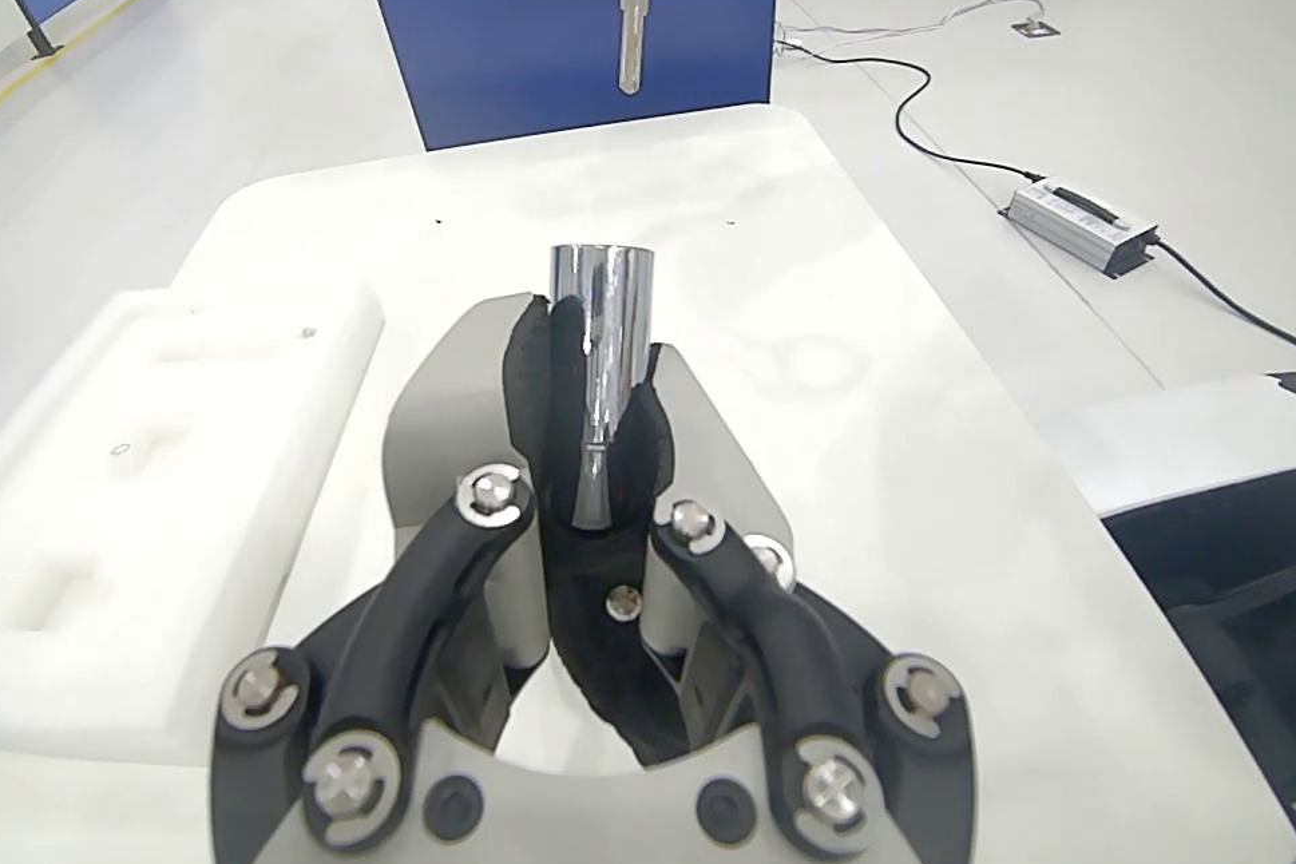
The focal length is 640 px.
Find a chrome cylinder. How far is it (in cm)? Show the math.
Location: (606, 276)
Edges: (601, 245), (601, 528)
Apparent size = 528 - 245 = 283 px
Physical size ≈ 5.0 cm
Depth = focal length · physical size / apparent size = 640 · 5.0 / 283 = 11.3 cm
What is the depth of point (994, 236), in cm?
141.4
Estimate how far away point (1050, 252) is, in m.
1.349
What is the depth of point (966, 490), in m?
0.321
